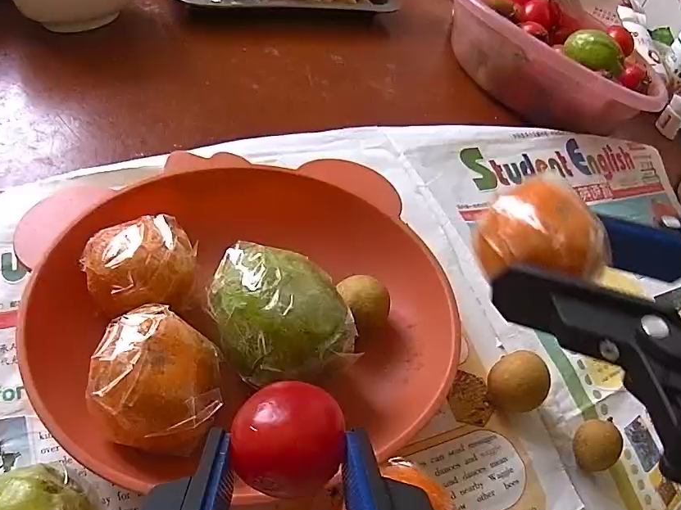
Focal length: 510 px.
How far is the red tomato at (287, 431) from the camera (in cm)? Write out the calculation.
True size ≈ 2.8 cm
Endpoints: (287, 381), (287, 498)
Apparent size = 498 − 381 = 117 px
Depth = focal length × true size / apparent size = 510 × 2.8 / 117 = 12.2 cm
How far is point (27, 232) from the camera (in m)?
0.172
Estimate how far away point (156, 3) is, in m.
0.342
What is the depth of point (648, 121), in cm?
41.2
